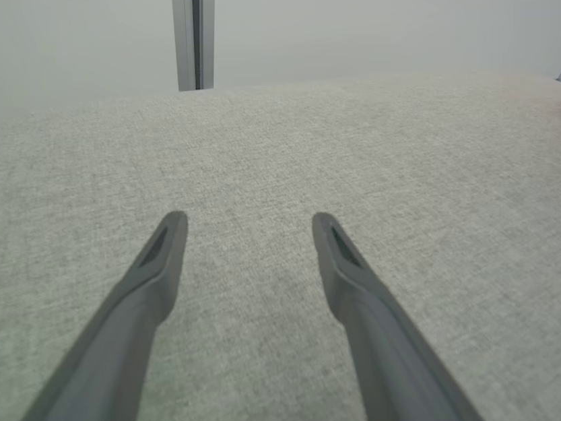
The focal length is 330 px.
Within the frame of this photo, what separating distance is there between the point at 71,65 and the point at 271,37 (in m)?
0.325

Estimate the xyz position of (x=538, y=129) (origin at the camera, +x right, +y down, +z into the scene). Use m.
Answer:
(0.200, -0.063, 0.259)

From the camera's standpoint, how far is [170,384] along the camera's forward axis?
0.093 metres

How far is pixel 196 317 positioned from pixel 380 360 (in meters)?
0.064

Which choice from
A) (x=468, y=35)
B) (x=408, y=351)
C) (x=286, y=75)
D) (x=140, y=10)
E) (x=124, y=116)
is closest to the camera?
(x=408, y=351)

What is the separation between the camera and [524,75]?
1.299ft

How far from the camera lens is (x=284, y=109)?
23.9 centimetres

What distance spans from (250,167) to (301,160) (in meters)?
0.030

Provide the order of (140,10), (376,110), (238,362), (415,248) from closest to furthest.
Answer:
(238,362) → (415,248) → (376,110) → (140,10)

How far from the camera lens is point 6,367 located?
89 millimetres

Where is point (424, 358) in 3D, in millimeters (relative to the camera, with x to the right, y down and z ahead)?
(27, 28, 64)

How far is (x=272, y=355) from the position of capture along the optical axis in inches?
4.04

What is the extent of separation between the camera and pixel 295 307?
115 mm

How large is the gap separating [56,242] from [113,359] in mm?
87

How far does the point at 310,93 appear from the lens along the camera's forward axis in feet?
0.880

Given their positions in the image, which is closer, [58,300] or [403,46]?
[58,300]

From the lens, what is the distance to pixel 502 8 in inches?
27.90

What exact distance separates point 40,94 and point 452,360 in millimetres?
591

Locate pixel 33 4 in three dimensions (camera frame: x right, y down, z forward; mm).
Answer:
(-324, -271, 391)

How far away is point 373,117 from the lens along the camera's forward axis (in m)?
0.242

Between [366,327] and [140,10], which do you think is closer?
[366,327]

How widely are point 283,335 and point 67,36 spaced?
528mm
